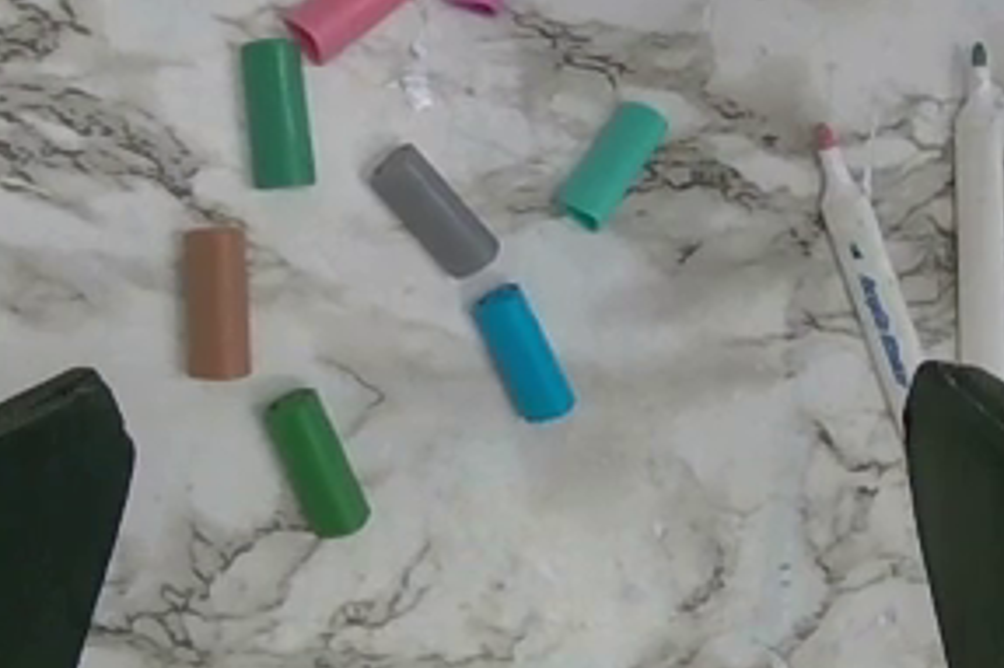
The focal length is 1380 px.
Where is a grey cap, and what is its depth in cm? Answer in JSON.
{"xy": [407, 187], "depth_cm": 29.3}
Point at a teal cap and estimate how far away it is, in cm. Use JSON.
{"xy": [631, 134], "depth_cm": 31.6}
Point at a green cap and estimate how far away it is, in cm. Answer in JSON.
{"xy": [299, 424], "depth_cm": 28.4}
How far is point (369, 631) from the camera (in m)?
0.299
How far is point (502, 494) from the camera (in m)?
0.313
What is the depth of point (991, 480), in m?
0.121
